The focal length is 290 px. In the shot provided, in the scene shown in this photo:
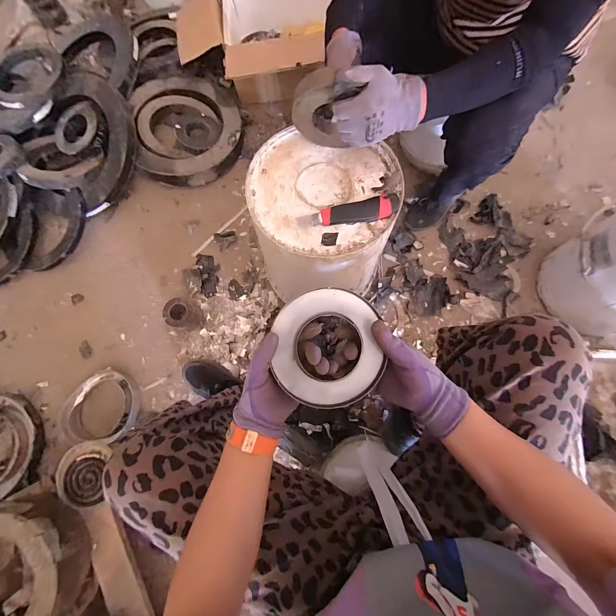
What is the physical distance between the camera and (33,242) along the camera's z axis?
0.901 m

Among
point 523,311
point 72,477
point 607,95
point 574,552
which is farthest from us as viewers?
point 607,95

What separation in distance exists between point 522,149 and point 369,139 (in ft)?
2.745

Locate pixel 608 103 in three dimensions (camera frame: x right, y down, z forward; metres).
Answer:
(1.091, -0.741, 1.040)

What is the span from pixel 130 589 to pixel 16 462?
448 millimetres

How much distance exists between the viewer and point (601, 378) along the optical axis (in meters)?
0.776

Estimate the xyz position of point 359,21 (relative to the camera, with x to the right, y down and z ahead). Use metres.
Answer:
(0.092, -0.505, 0.507)

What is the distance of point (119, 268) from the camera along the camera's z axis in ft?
3.046

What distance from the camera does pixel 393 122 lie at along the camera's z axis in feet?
1.470

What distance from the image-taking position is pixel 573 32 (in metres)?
0.411

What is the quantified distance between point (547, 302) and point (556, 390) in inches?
25.45

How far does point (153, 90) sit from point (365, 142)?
90.9 centimetres

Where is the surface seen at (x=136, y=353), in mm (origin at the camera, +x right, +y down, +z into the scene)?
(-514, 137, 860)

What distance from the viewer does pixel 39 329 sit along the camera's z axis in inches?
34.69

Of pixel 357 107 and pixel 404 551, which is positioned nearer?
pixel 404 551

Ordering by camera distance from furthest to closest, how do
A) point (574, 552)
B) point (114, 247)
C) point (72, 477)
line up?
point (114, 247) > point (72, 477) > point (574, 552)

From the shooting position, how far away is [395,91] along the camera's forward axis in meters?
0.417

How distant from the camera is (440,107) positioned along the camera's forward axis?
1.548 ft

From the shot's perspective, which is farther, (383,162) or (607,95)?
(607,95)

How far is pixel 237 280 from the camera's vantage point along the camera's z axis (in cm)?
90.4

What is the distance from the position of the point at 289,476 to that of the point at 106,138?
107.5cm

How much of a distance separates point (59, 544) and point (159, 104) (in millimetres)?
1233
